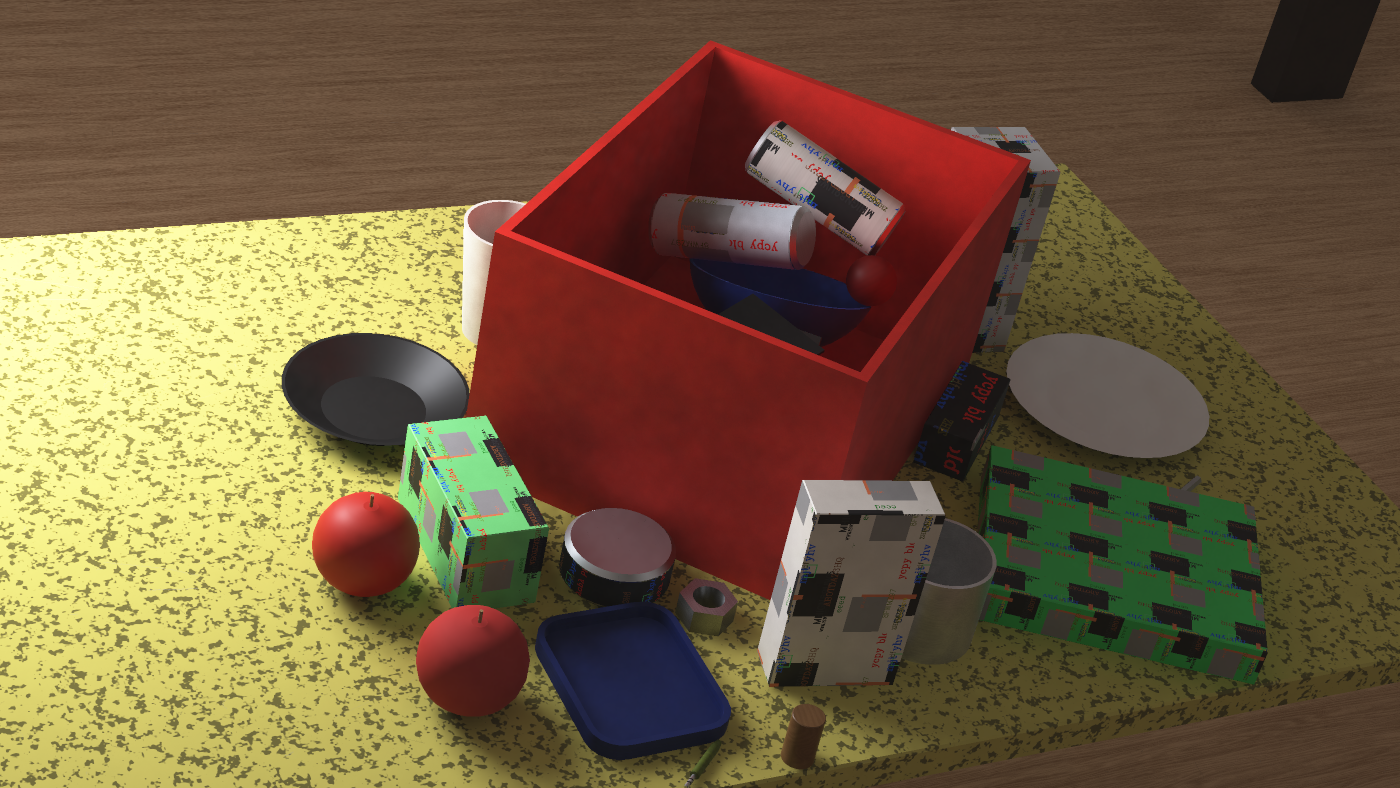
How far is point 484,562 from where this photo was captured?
169.2cm

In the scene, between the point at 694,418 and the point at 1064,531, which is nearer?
the point at 694,418

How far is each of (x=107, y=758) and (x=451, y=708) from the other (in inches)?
9.03

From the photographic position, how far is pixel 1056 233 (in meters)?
2.330

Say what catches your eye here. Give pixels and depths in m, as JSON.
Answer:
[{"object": "box", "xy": [472, 513], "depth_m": 1.693}, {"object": "plate", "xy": [372, 387], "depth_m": 1.910}]

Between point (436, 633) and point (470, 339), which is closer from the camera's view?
point (436, 633)

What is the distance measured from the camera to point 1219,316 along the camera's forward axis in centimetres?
361.2

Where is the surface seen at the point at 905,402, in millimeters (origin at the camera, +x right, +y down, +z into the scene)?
(162, 7, 1850)

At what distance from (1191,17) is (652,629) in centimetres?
306.8

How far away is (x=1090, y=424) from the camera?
6.754 feet

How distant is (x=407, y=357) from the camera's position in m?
1.932

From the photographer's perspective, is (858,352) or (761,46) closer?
(858,352)

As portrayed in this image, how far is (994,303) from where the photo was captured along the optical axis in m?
2.095

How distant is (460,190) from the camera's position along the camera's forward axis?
3.504 metres

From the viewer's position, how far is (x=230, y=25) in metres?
3.783

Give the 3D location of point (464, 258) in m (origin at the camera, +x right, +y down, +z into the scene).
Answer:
(-0.197, -0.113, 1.958)

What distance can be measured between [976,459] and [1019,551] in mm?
166

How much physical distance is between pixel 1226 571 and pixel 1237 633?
0.076m
